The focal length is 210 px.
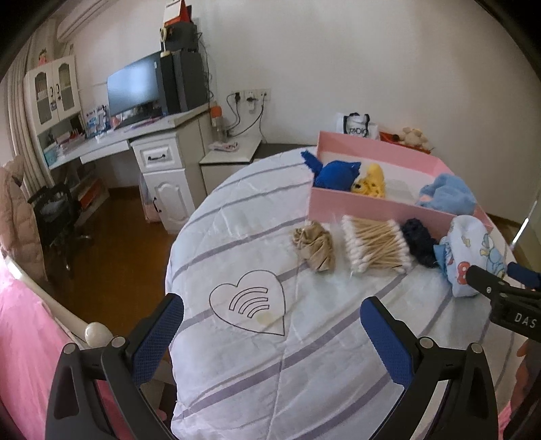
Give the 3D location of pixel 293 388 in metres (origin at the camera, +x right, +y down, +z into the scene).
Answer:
(0.016, 0.110, 0.126)

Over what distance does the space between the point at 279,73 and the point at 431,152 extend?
1260mm

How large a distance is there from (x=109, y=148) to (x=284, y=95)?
1.136 metres

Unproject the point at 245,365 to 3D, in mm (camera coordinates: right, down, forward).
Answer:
(-20, 99, 141)

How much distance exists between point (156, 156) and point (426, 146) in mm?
1632

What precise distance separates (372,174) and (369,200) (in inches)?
2.73

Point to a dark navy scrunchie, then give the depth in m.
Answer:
[419, 242], 0.197 m

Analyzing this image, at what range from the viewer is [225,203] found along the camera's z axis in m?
0.278

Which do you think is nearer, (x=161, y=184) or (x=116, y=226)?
(x=161, y=184)

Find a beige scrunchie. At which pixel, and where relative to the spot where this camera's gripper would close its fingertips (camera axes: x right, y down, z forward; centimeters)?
(316, 245), offset (4.3, -2.7, 6.8)

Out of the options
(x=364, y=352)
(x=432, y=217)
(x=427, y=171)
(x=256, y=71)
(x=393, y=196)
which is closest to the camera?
(x=364, y=352)

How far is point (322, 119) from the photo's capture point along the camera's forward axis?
1229mm

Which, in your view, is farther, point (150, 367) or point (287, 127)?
point (287, 127)

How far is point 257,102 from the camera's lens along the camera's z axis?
3.907 ft

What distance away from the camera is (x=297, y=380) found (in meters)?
0.130

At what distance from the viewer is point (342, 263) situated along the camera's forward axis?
7.92 inches

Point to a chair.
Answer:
(54, 216)

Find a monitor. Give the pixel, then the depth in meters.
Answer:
(135, 84), 0.955 meters

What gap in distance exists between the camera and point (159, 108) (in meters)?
1.057

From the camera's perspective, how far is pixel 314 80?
41.25 inches

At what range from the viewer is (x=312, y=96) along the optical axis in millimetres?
1129
